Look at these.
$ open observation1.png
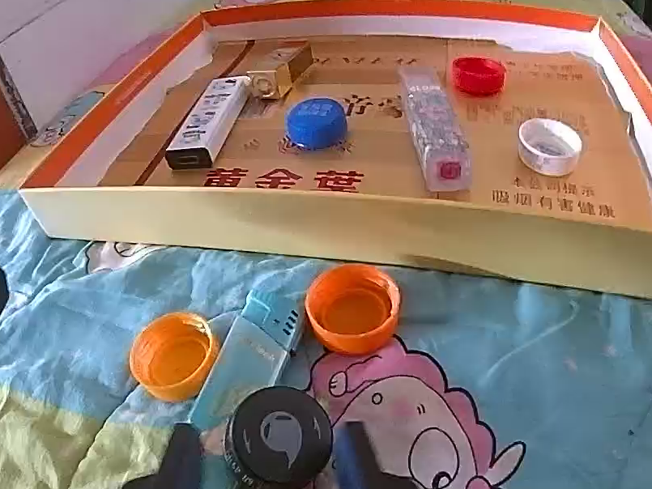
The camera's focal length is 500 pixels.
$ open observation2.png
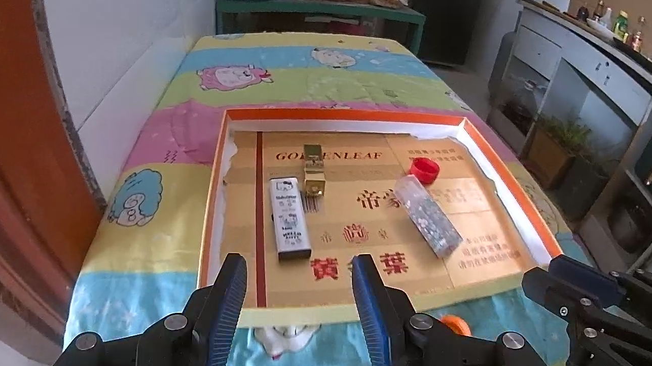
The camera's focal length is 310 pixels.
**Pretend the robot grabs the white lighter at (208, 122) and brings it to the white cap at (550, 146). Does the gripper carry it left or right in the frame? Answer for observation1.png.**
Right

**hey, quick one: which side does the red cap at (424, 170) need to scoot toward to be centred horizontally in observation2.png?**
Left

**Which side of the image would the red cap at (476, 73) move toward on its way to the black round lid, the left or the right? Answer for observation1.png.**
Left

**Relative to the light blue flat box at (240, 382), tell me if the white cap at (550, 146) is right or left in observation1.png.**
Right

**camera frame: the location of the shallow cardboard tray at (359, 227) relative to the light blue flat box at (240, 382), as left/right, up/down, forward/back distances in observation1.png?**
Right 1.6 in, up 2.0 in, forward 0.8 in

